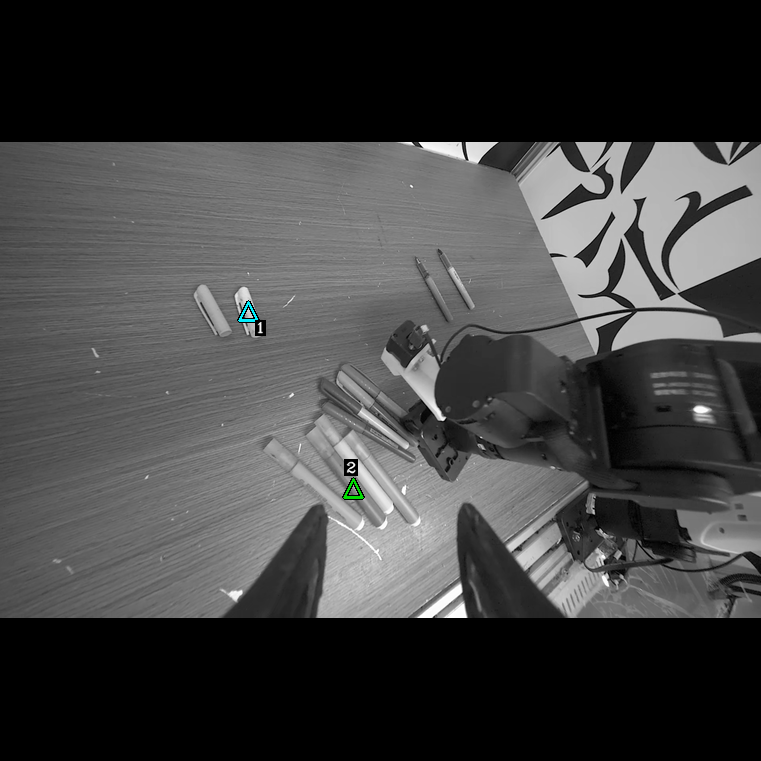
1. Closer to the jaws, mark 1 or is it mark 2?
mark 2
